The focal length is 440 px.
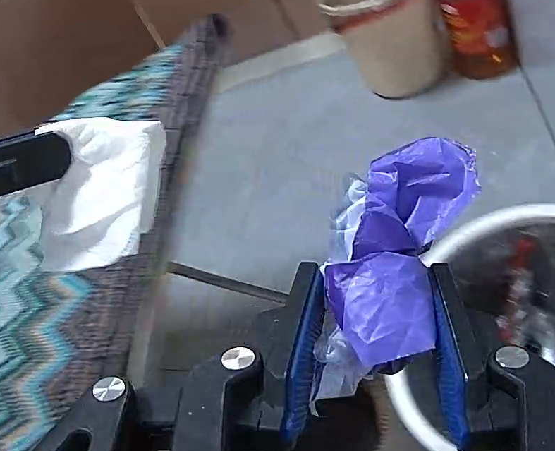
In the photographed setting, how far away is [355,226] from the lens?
0.111 meters

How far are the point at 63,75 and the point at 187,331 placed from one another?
0.702 metres

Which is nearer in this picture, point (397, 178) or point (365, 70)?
point (397, 178)

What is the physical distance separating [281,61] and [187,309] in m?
0.839

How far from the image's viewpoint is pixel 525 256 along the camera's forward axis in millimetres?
380

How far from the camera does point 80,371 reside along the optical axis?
227mm

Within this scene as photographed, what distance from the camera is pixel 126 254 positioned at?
0.885ft

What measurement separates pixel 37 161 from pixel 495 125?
855mm

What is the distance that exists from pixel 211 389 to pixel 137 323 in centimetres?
18.0

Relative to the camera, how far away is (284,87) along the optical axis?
50.38 inches

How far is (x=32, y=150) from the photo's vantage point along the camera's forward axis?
0.515 feet

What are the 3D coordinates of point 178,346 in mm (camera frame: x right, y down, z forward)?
(-210, 250, 858)

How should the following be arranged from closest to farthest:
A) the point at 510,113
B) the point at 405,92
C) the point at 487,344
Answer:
the point at 487,344
the point at 510,113
the point at 405,92

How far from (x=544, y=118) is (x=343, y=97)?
532 millimetres

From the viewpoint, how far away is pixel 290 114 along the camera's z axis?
1172 millimetres

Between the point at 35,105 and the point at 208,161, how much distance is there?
20.41 inches

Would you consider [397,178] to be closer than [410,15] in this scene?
Yes

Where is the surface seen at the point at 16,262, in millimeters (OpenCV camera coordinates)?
(-259, 44, 370)

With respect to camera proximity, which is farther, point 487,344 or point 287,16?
point 287,16

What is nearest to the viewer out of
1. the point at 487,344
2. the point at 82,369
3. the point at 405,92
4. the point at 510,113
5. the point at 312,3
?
the point at 487,344

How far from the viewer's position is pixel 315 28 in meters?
1.207

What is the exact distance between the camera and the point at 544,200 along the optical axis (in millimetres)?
642

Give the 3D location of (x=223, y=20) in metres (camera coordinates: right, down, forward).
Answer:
(-0.070, -0.227, 0.452)
